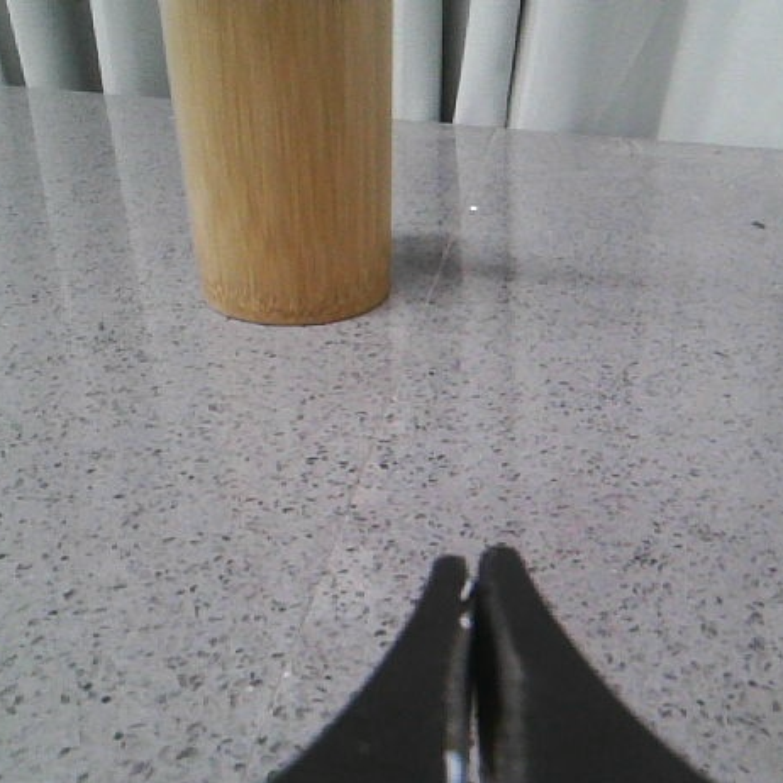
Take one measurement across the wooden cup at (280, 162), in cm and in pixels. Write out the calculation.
Real size: about 7.6 cm
Edge pixels: (183, 162), (390, 162)
Apparent size = 390 - 183 = 207 px
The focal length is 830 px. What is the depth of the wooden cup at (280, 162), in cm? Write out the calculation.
Distance = focal length * real size / apparent size = 830 * 7.6 / 207 = 30.5 cm
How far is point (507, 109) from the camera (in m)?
0.653
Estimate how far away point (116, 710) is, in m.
0.175
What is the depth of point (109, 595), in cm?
20.2
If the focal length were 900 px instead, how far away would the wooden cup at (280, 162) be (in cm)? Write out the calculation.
Distance = focal length * real size / apparent size = 900 * 7.6 / 207 = 33.0 cm
